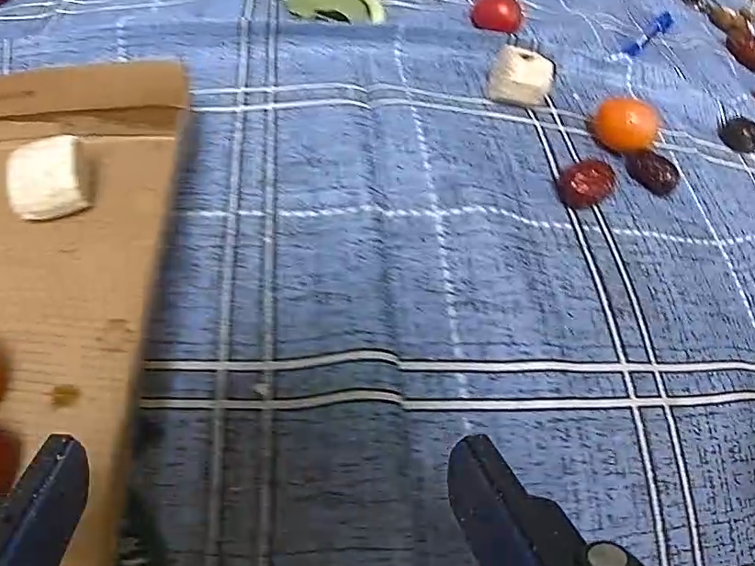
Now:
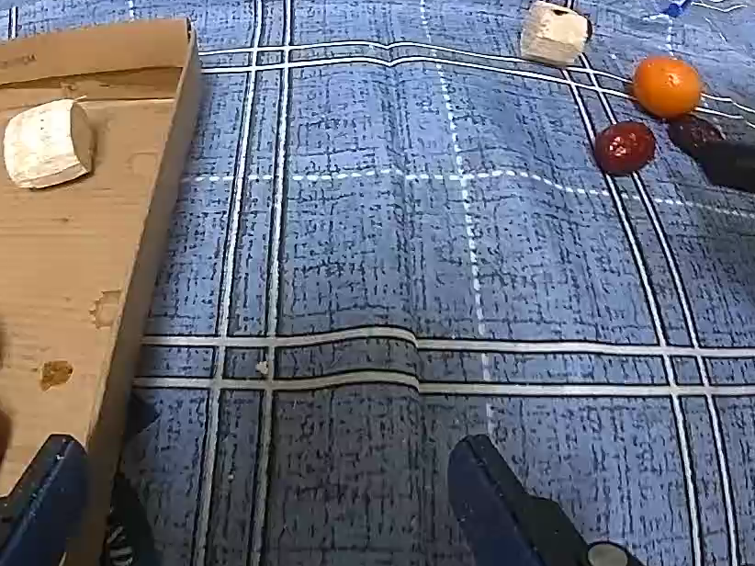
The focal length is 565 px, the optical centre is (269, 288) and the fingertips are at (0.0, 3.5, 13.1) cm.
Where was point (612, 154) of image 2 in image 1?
[574, 189]
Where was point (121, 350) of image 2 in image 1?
[129, 374]
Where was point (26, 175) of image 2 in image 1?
[29, 208]
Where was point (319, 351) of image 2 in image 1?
[312, 373]
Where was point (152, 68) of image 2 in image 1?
[147, 106]
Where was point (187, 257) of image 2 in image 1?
[185, 287]
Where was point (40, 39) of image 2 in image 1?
[39, 74]
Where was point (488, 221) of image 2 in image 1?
[461, 254]
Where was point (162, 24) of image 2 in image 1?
[158, 65]
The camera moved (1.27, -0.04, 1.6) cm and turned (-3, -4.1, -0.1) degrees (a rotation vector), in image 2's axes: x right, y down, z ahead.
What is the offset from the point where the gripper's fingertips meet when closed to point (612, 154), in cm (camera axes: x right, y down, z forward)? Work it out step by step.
Match in image 1: (574, 189)
Lens distortion: too large to triangulate
Depth by eye ≈ 19.4 cm
Right of the camera ≈ 13.9 cm
Down from the camera ≈ -5.5 cm
Offset = (right, down, depth) - fingertips = (13.9, -5.5, 19.4) - (0.0, 3.5, 13.1) = (13.9, -9.0, 6.3) cm
Between the fingers? no
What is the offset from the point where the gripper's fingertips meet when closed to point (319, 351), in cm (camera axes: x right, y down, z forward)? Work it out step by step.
Match in image 1: (312, 373)
Lens distortion: small
Without the rotation = (312, 373) rotated by (3, 4.1, 0.1) degrees = (352, 344)
Parallax in x = 352 - 319 = 33 px
Pixels from centre = 352 - 269 = 83 px
Depth = (focal length · move right - pixels from centre · move ahead) / parallax = (565 · 1.27 - 83 · 1.6) / 33 = (717.55 - 132.8) / 33 = 584.75 / 33 = 17.7 cm
Right of the camera = (x - centre x) · depth / focal length = (319 - 269) · 17.7 / 565 = 1.6 cm
Down from the camera = (y - centre y) · depth / focal length = (351 - 288) · 17.7 / 565 = 2.0 cm
Offset = (right, down, depth) - fingertips = (1.6, 2.0, 17.7) - (0.0, 3.5, 13.1) = (1.6, -1.5, 4.6) cm
Between the fingers? no
